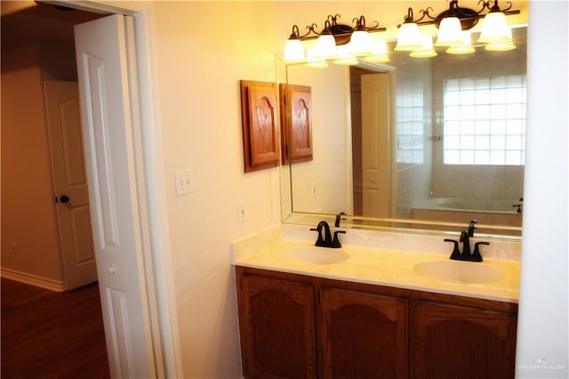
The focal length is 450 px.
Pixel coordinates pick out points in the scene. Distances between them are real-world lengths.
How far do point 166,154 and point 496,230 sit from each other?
1620mm

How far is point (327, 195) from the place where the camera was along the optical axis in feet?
8.78

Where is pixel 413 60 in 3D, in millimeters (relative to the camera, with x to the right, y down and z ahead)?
(663, -663, 2305)

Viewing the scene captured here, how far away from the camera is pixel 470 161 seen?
2258 mm

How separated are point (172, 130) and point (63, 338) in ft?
7.08

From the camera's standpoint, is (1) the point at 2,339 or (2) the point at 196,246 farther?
(1) the point at 2,339

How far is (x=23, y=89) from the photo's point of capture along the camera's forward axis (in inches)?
161

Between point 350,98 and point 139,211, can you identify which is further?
point 350,98

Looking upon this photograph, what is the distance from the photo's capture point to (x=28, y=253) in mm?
4426

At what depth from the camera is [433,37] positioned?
2248mm

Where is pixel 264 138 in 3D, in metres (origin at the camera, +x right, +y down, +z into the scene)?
(-0.11, -0.29, 2.57)

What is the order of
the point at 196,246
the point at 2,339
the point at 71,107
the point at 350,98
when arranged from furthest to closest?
the point at 71,107 → the point at 2,339 → the point at 350,98 → the point at 196,246

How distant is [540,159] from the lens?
1.08 m

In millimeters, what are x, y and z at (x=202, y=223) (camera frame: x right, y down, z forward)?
(-398, 166, 2180)

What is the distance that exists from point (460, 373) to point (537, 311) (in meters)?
0.97

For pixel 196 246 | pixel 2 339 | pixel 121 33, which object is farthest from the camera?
pixel 2 339

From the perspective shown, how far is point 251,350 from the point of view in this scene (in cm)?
248

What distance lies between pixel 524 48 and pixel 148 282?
201cm

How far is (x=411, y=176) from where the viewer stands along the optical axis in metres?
2.42

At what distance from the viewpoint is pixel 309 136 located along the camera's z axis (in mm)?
2688

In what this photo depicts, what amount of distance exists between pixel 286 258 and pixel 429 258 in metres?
0.76

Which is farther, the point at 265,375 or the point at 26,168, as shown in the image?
the point at 26,168

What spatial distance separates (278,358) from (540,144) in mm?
1785
